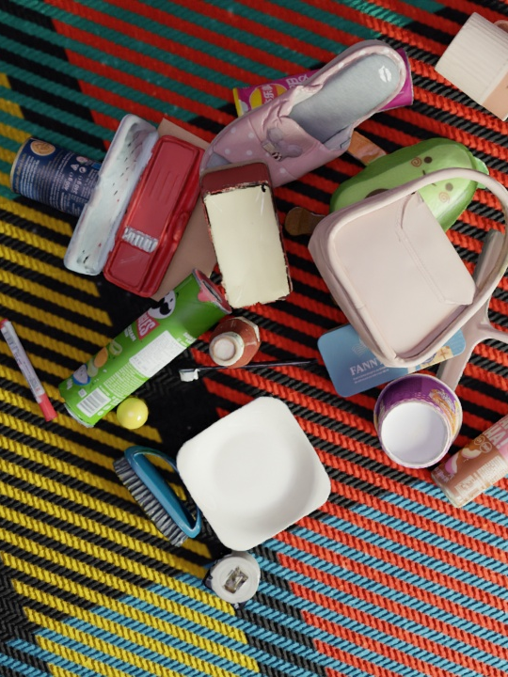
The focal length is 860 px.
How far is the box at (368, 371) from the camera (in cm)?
107.1
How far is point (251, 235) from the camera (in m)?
0.992
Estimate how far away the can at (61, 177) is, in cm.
108.0
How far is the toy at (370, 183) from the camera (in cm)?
104.8
